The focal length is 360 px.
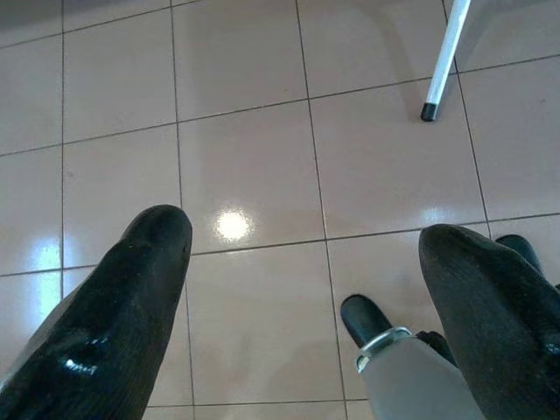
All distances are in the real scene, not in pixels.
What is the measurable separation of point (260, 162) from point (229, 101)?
0.153 m

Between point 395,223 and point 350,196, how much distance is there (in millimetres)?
97

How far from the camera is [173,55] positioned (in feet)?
2.654

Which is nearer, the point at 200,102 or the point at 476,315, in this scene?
the point at 476,315

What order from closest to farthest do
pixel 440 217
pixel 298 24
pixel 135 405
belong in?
pixel 135 405
pixel 440 217
pixel 298 24

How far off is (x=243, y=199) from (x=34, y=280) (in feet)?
1.720

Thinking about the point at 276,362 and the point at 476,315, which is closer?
the point at 476,315

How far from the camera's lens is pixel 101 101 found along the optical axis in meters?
0.837

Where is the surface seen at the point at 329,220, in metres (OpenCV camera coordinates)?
(0.093, 0.023, 0.678)

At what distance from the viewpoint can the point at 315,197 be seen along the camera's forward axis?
0.688m

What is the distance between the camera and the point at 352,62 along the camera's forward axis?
707 millimetres

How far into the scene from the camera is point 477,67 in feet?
2.157

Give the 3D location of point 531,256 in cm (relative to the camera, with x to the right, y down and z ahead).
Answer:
(43.2, 8.4, 60.3)

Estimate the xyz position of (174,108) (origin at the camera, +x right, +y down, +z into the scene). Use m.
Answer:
(-0.235, -0.220, 0.787)

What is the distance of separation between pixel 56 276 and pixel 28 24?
66.1 centimetres

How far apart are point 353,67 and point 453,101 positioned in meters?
0.202

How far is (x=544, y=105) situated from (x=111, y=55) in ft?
3.033

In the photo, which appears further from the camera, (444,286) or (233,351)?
(233,351)

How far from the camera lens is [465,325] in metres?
0.078

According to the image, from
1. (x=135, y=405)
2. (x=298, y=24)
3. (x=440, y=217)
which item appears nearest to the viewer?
(x=135, y=405)

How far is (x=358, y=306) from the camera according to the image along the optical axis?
646mm

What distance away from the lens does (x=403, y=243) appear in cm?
65.0

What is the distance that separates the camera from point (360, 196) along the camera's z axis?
0.671 metres
